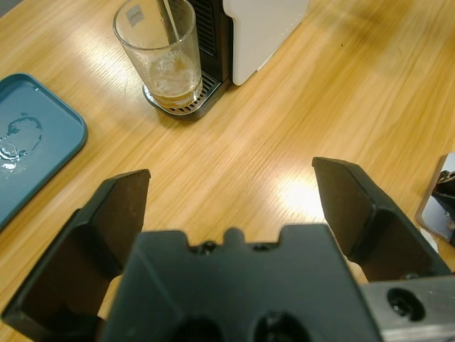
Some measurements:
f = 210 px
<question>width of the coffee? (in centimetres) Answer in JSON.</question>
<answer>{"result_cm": 5.4}</answer>
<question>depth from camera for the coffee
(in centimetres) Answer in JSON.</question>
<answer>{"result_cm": 22.4}</answer>
